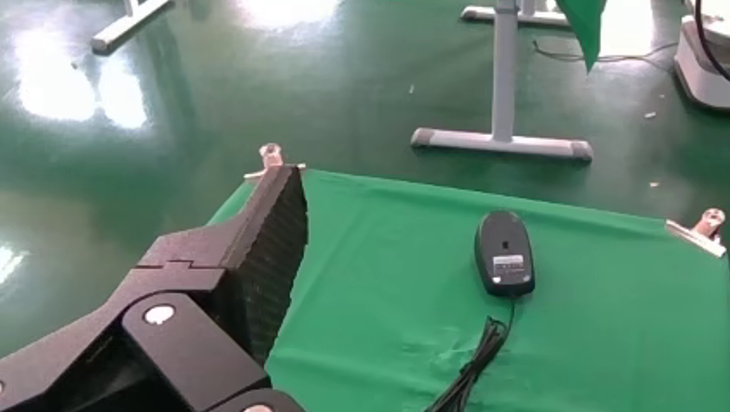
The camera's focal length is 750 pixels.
[request] distance camera the surface at (597, 252)
[reply] approx. 37.7 inches
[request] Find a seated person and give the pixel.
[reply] The camera can't see the seated person from here.
[request] How far away from the viewer does the surface at (653, 380) sit?
[reply] approx. 31.2 inches
